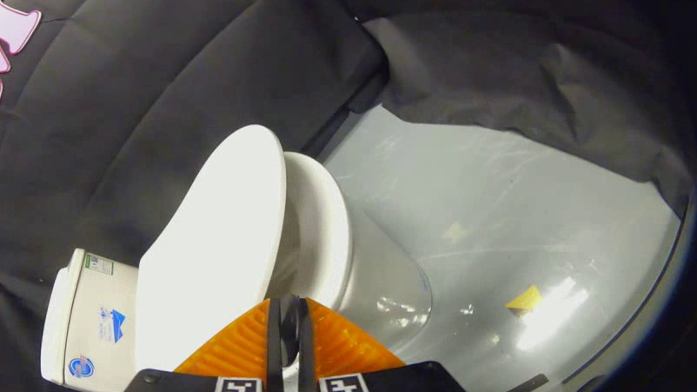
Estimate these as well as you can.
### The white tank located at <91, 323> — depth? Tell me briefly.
0.280 meters.

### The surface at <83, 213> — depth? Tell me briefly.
0.616 meters.

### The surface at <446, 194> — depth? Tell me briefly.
0.823 meters.

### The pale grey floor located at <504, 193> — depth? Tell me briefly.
0.715 meters.

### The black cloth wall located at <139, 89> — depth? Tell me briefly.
0.531 meters.

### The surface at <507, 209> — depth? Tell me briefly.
0.690 meters.

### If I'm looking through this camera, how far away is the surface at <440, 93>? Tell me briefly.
Looks like 0.847 meters.

